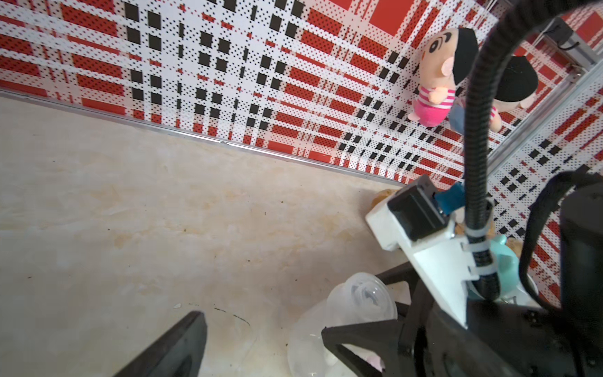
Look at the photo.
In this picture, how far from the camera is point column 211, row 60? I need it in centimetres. 46.3 cm
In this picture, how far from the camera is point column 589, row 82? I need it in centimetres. 56.1 cm
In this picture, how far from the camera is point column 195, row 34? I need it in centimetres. 43.1 cm
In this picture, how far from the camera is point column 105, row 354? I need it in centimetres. 23.0 cm
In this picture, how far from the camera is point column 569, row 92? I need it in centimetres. 58.3 cm
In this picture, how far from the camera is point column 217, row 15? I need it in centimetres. 41.6 cm
